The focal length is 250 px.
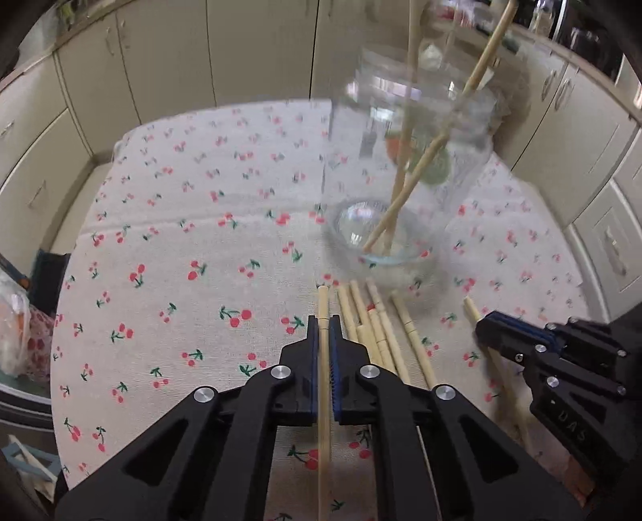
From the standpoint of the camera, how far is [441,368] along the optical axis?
0.413 ft

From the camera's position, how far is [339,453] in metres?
0.098

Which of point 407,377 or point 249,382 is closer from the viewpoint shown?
point 249,382

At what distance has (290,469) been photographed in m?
0.091

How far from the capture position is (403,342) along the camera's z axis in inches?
5.29

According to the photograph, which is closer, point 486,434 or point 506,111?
point 486,434

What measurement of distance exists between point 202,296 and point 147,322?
1.64 inches

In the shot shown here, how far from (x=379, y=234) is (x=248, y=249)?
83 mm

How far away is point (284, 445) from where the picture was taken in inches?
3.88

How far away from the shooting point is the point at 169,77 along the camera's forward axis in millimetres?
608

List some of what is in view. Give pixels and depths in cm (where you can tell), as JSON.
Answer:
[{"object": "cherry-print tablecloth", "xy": [181, 241], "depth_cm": 15.5}, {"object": "clear glass jar", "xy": [405, 168]}]

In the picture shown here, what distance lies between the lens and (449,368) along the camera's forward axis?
0.413ft

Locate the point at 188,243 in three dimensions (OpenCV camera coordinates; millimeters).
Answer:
(-91, -12, 154)

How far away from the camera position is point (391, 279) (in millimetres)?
156

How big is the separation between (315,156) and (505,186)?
0.764 ft

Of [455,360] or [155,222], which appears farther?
[155,222]

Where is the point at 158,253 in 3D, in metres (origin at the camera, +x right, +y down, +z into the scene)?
(-0.112, -0.005, 0.147)

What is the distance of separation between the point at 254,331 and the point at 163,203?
0.133m
